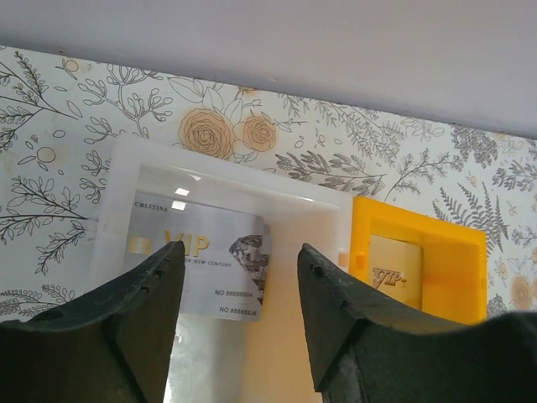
If I flick the white bin at [138, 159] sideways toward whichever left-or-right border of the image is closest, does it go right or left? -> left
If a cover slid in from the right edge of the image, would the silver card at [214, 243] be hidden after or before the gold card at [396, 269]? -> after
With x set to the silver card at [214, 243]'s center column, would img[:, :x] contain the gold card at [396, 269]'s center? -> no
What sign is the white bin at [138, 159]'s horizontal offset from centre if rightward counts as positive, positive or negative? -> negative
